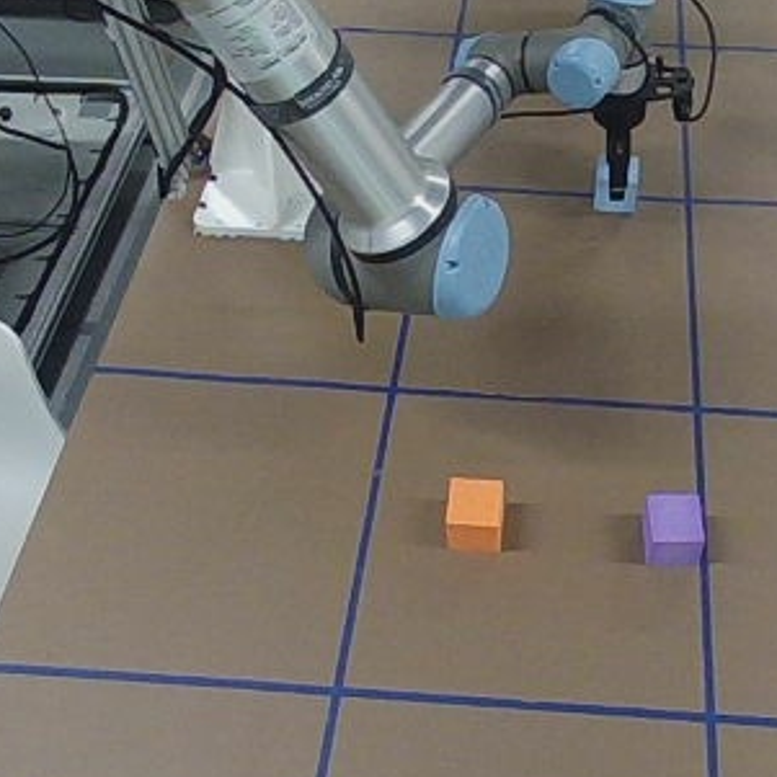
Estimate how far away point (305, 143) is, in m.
0.77
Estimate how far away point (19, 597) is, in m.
1.08
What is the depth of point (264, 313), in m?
1.32
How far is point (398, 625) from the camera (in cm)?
106.1
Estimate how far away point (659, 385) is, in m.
1.26
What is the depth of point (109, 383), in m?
1.25
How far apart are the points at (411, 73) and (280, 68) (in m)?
0.98
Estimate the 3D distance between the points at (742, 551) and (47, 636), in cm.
79.0
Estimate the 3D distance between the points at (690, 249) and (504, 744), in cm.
76.6
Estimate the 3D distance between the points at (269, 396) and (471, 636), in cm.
42.5
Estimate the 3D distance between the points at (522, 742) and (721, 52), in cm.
128.0
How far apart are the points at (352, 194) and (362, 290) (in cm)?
13.1
